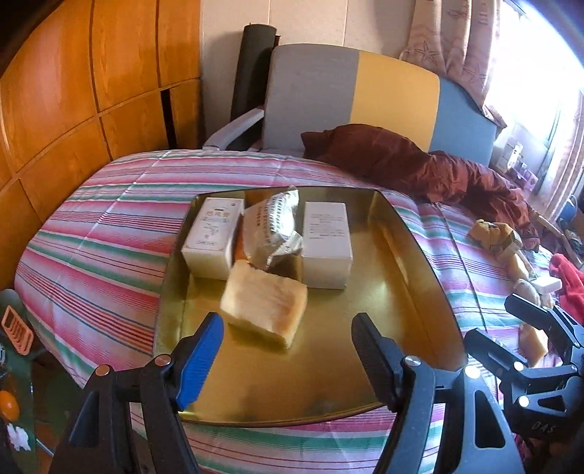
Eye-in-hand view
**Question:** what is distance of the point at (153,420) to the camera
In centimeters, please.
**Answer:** About 4.3 centimetres

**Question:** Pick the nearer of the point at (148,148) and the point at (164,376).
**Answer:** The point at (164,376)

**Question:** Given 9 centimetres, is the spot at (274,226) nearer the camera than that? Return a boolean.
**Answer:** False

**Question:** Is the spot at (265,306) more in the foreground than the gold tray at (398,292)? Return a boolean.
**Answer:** True

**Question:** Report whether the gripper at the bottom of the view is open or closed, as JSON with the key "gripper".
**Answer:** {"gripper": "open"}

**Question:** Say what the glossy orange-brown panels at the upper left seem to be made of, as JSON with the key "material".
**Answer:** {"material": "wood"}

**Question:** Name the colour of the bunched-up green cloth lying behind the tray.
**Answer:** It's dark reddish-brown, not green.

